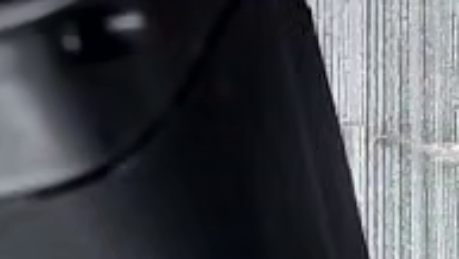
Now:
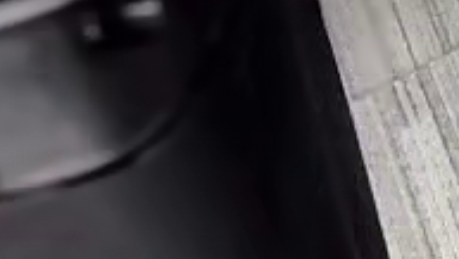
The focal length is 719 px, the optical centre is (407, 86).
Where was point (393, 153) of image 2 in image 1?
hidden
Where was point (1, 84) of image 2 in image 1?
moved
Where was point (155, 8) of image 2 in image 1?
on the gripper
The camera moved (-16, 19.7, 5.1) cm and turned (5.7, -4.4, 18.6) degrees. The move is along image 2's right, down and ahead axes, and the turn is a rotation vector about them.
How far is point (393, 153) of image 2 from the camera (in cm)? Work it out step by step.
Match in image 1: hidden, so can't triangulate
Depth ≈ 67.3 cm
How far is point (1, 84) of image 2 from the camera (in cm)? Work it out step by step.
Match in image 1: it moved, so can't triangulate
Depth ≈ 3.4 cm
